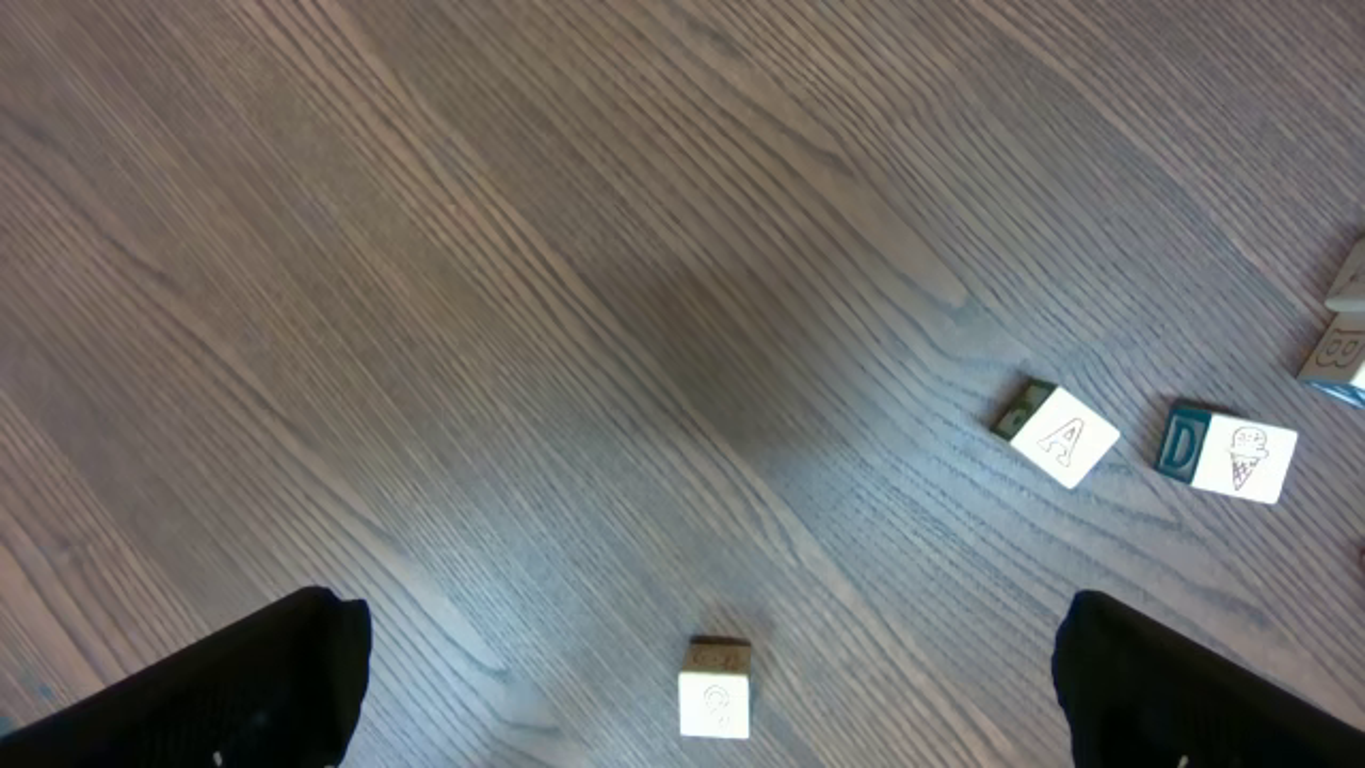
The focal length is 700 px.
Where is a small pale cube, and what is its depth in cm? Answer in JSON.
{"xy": [713, 679], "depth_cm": 30.3}
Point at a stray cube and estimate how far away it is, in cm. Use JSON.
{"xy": [1054, 429], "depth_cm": 27.1}
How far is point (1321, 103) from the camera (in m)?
0.28
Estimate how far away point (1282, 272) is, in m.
0.28
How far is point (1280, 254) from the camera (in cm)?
28.1
